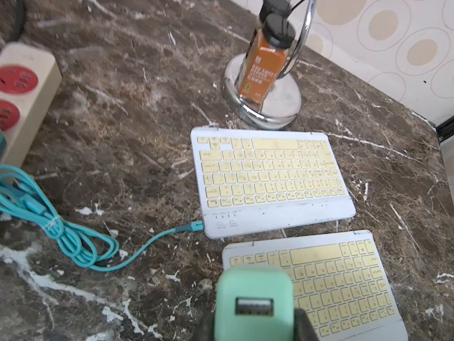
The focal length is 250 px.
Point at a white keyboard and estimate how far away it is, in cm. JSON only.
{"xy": [270, 183], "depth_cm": 35.8}
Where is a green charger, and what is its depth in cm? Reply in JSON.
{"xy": [253, 335], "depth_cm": 7.8}
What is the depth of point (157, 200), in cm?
29.2
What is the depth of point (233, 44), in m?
0.465
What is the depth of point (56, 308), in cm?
21.9
